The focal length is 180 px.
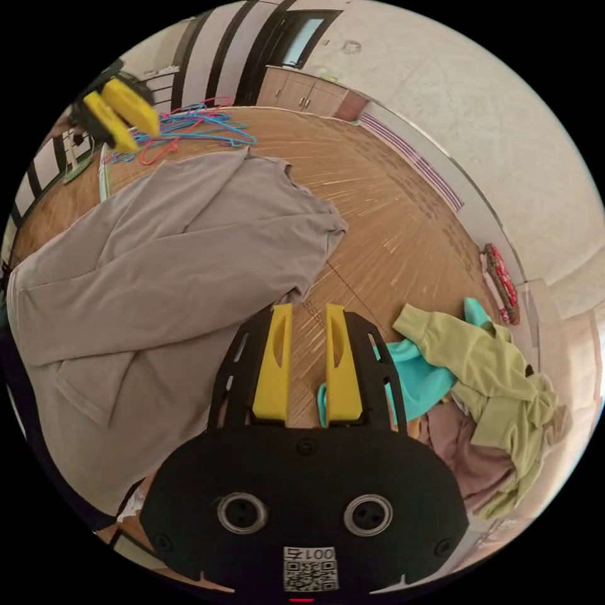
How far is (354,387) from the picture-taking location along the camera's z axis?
68 mm

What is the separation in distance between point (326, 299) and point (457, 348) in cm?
27.2

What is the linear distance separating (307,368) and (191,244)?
0.808 feet

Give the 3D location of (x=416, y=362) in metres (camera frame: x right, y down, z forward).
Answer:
(0.218, 0.102, 0.296)

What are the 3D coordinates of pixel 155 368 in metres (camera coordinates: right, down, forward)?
(-0.175, 0.069, 0.157)

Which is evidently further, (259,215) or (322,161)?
(322,161)

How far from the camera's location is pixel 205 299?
0.677 feet

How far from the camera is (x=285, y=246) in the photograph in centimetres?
28.2

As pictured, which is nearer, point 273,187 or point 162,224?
point 162,224

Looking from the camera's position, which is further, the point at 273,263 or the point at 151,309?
the point at 273,263

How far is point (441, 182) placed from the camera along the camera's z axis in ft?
3.408

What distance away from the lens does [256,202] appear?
29.2cm

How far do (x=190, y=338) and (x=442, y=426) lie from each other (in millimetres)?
430

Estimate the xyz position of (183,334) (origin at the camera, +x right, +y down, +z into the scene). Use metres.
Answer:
(-0.145, 0.030, 0.183)

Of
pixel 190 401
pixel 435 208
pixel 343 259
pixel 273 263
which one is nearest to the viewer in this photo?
pixel 190 401

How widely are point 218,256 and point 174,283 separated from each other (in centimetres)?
7.3

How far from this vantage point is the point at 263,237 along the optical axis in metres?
0.271

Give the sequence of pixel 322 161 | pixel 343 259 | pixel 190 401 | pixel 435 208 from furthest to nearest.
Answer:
pixel 435 208 → pixel 322 161 → pixel 343 259 → pixel 190 401

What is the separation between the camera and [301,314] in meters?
0.265

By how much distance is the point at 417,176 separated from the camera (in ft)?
3.348

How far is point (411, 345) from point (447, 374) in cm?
9.1

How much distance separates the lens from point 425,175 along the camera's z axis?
1083 millimetres

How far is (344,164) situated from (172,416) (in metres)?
0.823
